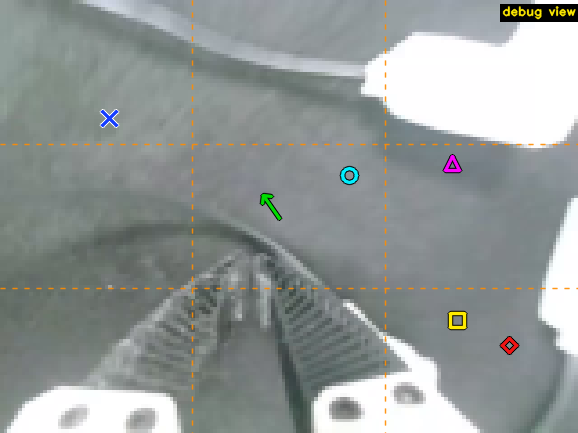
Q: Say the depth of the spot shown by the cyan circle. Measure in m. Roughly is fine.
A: 0.15
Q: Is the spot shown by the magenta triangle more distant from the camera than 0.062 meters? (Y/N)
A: Y.
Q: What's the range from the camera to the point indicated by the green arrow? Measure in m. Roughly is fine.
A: 0.15
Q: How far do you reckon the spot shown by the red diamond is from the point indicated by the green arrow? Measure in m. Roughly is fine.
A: 0.11
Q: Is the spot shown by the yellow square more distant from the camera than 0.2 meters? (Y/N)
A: N.
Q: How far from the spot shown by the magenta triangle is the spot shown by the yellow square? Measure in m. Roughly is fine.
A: 0.06
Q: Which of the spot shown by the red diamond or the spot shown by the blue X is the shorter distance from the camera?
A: spot shown by the blue X
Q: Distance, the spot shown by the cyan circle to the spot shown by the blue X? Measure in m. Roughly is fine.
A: 0.08
